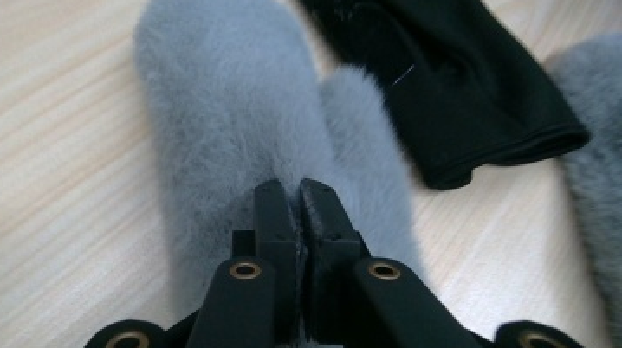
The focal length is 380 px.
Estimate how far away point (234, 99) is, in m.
0.142
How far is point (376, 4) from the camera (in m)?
0.185
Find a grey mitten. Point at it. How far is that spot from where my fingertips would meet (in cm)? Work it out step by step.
Where the fingertips would meet: pixel (290, 212), depth ≈ 11.4 cm
Grey mitten: pixel (253, 125), depth ≈ 13.5 cm
Ahead = object depth - fingertip depth = 13.5 - 11.4 = 2.1 cm
Right of the fingertips ≈ -1.1 cm
Down from the fingertips ≈ -3.0 cm
Straight-line distance = sqrt(ahead^2 + right^2 + down^2) = sqrt(2.1^2 + (-1.1)^2 + (-3.0)^2) = 3.8 cm
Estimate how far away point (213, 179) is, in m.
0.130
